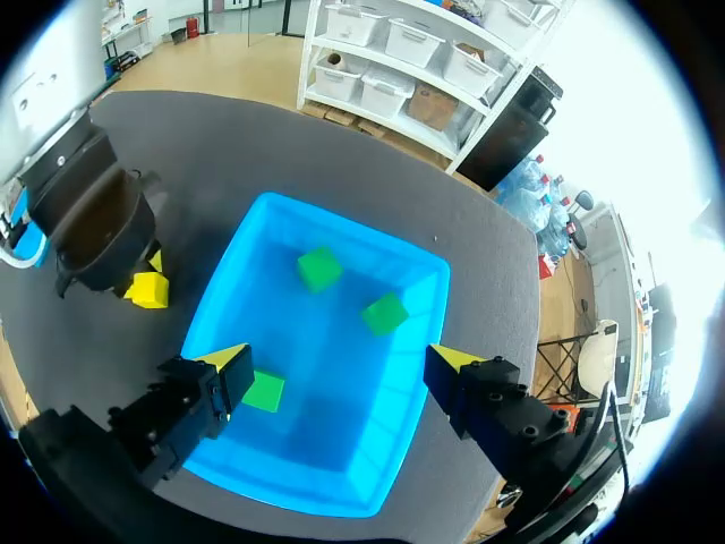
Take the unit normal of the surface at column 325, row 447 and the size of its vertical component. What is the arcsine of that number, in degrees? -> 89°
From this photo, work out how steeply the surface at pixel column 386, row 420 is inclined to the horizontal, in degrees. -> 86°
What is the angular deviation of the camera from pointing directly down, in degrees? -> 24°
